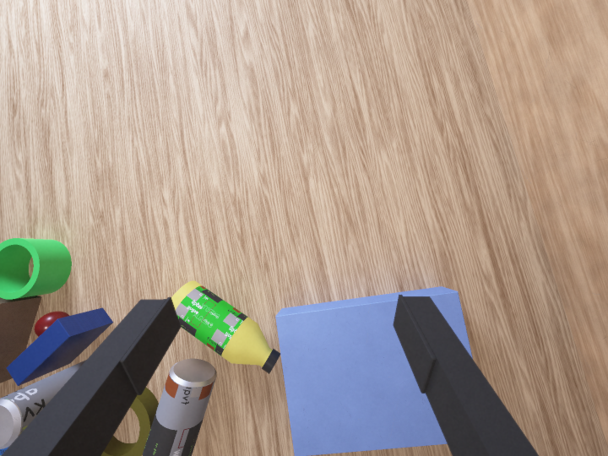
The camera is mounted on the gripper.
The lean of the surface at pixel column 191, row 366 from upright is 0 deg.
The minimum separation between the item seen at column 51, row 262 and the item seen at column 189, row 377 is 25.8 cm.
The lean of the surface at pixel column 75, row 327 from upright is 0 deg.
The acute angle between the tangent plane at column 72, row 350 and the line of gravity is 0 deg.
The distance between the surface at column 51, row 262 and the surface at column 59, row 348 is 14.4 cm.
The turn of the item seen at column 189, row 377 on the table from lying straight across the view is 73 deg.
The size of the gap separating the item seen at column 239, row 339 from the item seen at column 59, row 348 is 12.5 cm.
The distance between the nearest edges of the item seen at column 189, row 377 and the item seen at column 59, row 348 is 14.2 cm.
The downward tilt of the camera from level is 82 deg.
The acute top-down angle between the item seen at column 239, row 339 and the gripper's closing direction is 32 deg.
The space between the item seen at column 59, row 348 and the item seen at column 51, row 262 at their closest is 8.1 cm.
